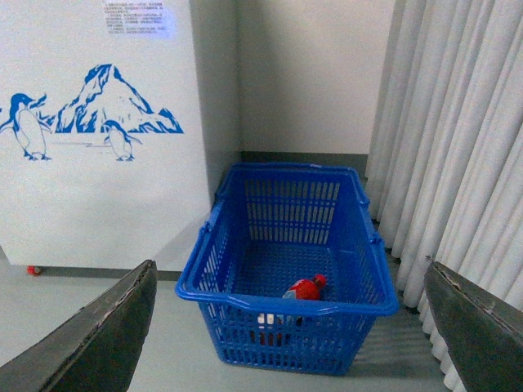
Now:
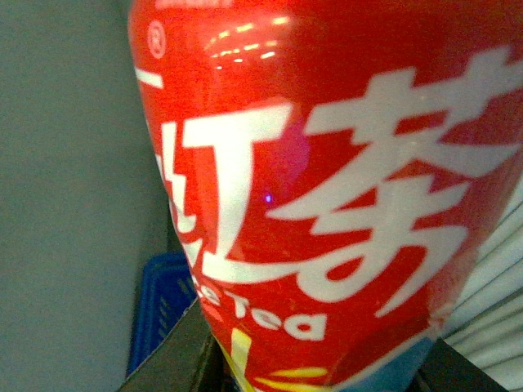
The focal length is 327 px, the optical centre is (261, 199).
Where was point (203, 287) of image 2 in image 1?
moved
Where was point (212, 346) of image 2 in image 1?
on the gripper
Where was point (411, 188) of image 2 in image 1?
out of view
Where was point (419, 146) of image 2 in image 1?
out of view
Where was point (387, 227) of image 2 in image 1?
out of view
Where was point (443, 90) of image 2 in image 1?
out of view
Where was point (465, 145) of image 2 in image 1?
out of view
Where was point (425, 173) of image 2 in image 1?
out of view
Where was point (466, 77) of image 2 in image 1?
out of view
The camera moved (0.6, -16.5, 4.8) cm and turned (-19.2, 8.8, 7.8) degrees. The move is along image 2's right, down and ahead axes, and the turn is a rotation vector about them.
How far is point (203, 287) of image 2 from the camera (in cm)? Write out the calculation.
In image 1: it moved, so can't triangulate
Depth by eye ~ 6.7 cm
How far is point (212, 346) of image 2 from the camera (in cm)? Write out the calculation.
In image 1: it moves with the camera, so can't triangulate
Depth by eye ~ 6.9 cm
